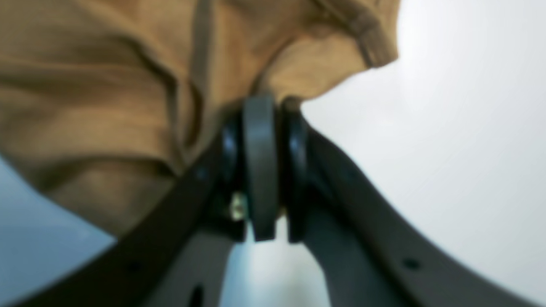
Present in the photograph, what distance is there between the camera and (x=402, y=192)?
14.4cm

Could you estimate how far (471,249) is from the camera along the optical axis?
5.97 inches

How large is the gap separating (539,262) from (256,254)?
0.133 meters

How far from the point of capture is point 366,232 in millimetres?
64

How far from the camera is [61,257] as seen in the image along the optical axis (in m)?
0.130

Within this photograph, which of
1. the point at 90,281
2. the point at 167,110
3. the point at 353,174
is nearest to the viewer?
the point at 90,281

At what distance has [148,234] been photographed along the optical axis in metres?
0.066

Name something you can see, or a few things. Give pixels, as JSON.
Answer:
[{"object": "t-shirt", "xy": [97, 50]}]

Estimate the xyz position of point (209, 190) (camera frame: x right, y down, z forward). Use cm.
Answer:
(-1.5, 0.9, 8.0)

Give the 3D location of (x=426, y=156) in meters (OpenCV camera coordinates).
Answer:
(0.065, 0.001, 0.142)

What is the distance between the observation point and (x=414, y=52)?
134mm

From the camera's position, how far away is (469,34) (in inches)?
5.31

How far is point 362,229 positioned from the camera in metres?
0.065

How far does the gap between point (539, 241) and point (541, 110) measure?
0.061 meters

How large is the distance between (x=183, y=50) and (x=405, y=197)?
0.107 metres

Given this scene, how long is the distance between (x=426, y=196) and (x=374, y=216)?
0.292ft

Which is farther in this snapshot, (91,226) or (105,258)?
(91,226)

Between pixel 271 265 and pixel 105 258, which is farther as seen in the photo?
pixel 271 265
